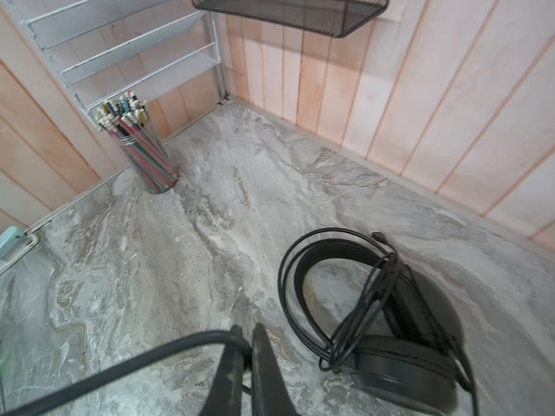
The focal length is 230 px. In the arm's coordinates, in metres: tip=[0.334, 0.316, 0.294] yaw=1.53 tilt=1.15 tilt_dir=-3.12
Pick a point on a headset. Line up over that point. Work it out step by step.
Headset: pixel (404, 367)
Spot straight below the gripper: (243, 336)
Gap right in the image: about 0.132 m
Gap up in the image: about 0.004 m
Image right, in the arm's axes = (cos(yaw), sin(yaw)) = (cos(1.53), sin(1.53)) = (0.041, 0.999)
Image up, in the arm's axes = (-sin(yaw), cos(yaw)) = (-0.999, 0.041)
Move = gap right * image right + gap up * image up = 0.132 * (0.041, 0.999) + 0.004 * (-0.999, 0.041) = (0.001, 0.132) m
New position = tip + move = (0.334, 0.316) + (0.001, 0.132) = (0.335, 0.448) m
Distance to move = sqrt(0.001^2 + 0.132^2) = 0.132 m
Lined up already (within 0.02 m)? 0.132 >= 0.02, so no
